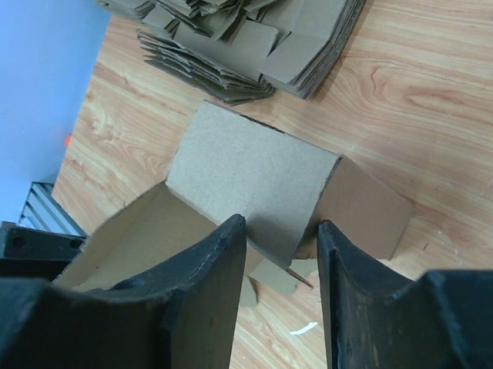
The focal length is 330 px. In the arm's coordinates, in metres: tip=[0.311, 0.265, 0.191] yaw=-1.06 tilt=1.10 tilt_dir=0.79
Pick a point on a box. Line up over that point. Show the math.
Box: pixel (246, 171)
Where the gripper would land: (280, 222)
Offset right in the image ≈ -0.018 m
Offset up in the image ≈ 0.025 m
Image right, in the arm's axes = (cos(yaw), sin(yaw)) = (cos(-1.06), sin(-1.06)) = (0.489, -0.872)
Image up, in the arm's axes = (-sin(yaw), cos(yaw)) = (0.872, 0.489)
Move = offset right · image right + offset up · image up = -0.018 · (0.489, -0.872) + 0.025 · (0.872, 0.489) = (0.013, 0.028) m
Goal = tip + move = (0.311, 0.265) + (0.013, 0.028) = (0.324, 0.293) m
Distance to move = √(0.013² + 0.028²) = 0.031 m
Lined up already (within 0.02 m)? 0.031 ≥ 0.02, so no
